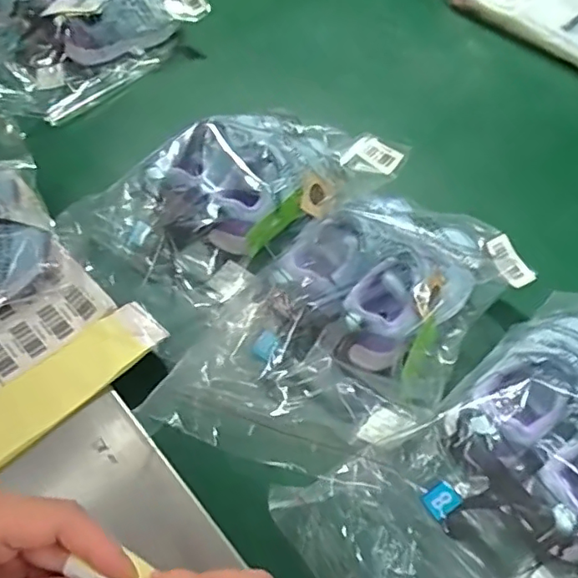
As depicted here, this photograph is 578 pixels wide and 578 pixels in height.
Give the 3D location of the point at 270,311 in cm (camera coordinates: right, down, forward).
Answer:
(-1.6, 1.9, 48.9)

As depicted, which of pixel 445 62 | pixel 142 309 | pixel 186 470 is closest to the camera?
pixel 186 470

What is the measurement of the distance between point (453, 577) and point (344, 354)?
0.579 ft

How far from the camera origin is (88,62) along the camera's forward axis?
2.467ft

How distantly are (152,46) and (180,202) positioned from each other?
388 millimetres

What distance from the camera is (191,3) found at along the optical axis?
0.767 metres

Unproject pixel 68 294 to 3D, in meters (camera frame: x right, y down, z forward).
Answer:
(-0.191, 0.005, 0.489)

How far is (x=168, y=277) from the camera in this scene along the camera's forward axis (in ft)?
1.792

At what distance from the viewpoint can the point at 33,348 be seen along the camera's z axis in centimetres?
46.4

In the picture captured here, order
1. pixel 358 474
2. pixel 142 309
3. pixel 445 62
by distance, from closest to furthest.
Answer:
pixel 358 474 → pixel 142 309 → pixel 445 62

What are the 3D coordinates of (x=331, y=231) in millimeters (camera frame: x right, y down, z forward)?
(37, -51, 500)

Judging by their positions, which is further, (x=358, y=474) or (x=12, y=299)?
(x=12, y=299)

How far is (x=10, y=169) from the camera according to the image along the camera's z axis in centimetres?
54.6

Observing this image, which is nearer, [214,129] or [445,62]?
[214,129]

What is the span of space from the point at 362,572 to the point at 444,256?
268 mm

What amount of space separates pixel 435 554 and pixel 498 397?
0.122 metres

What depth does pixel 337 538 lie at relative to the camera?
14.03 inches

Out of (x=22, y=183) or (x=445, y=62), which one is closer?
(x=22, y=183)

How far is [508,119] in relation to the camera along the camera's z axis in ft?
2.385

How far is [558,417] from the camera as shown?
16.55 inches

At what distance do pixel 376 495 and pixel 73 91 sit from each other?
0.621 metres

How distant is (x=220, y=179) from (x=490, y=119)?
1.255ft

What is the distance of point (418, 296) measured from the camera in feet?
1.468
